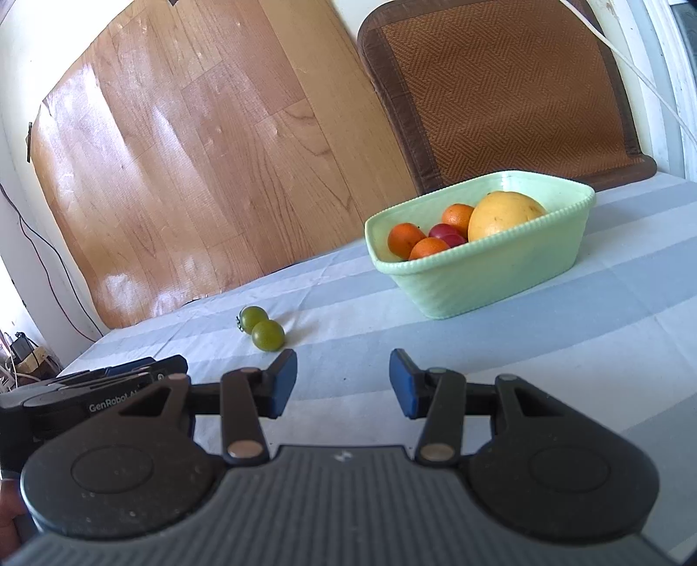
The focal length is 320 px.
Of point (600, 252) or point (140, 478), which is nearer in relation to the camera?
point (140, 478)

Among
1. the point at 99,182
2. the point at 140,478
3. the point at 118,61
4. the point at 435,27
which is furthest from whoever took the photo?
the point at 99,182

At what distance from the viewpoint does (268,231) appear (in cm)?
49.1

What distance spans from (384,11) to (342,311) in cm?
36.7

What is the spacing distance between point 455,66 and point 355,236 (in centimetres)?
28.4

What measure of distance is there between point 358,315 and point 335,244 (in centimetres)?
23.8

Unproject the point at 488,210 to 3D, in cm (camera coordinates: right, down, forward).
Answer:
(9.7, -4.7, 19.7)

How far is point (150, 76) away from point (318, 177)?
34.8 centimetres

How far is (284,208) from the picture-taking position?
47.4 centimetres

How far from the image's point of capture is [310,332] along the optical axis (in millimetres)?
272

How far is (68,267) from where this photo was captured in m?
0.61

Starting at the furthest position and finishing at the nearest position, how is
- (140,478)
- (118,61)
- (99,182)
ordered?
(99,182) → (118,61) → (140,478)

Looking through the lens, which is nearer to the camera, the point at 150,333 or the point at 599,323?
the point at 599,323

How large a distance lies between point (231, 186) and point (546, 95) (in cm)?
48.0

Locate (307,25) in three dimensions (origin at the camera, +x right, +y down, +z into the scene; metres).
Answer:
(-0.048, -0.346, 0.337)

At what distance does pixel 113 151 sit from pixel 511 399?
665mm

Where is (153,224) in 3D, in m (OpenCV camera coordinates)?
(-0.348, -0.104, 0.521)

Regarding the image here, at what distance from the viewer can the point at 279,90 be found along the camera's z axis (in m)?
0.39

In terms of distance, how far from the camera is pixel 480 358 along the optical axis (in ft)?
0.55

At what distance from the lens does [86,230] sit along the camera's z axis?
55.1 cm

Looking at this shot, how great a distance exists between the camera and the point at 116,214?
52.2 cm

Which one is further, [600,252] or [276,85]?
[276,85]

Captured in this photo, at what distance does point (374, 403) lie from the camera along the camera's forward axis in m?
0.17
